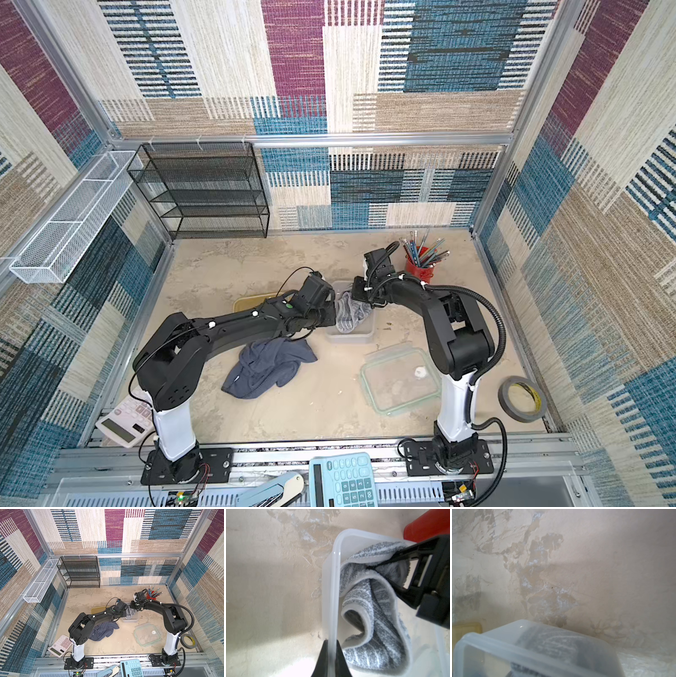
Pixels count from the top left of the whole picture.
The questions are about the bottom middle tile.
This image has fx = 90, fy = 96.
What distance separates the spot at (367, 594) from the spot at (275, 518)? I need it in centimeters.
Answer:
Best guess: 17.2 centimeters.
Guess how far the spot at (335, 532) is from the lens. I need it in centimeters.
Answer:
About 17.5 centimeters from the camera.
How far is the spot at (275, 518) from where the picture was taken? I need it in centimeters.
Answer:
13.6 centimeters.
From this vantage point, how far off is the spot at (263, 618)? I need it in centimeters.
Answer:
Depth: 12.1 centimeters.
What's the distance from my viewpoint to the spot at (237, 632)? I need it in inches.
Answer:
Somewhere near 4.3 inches.
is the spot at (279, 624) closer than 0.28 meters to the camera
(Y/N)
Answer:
Y.
